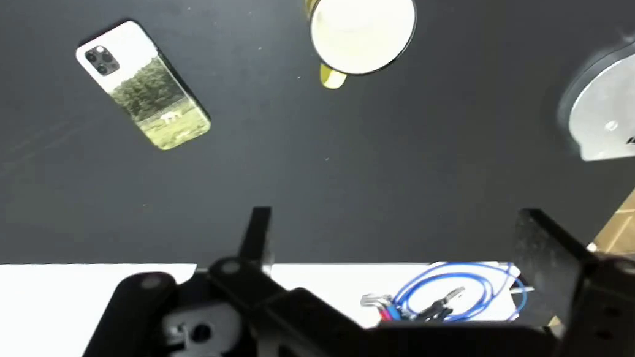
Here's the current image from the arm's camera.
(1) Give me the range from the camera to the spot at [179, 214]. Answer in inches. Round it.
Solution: 25 in
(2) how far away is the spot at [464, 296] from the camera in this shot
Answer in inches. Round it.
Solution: 35 in
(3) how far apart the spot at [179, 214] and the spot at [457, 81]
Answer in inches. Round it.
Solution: 16 in
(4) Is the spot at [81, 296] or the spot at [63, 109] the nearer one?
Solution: the spot at [63, 109]
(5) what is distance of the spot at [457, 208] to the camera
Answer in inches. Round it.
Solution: 28 in
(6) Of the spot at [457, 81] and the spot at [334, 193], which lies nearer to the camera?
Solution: the spot at [457, 81]
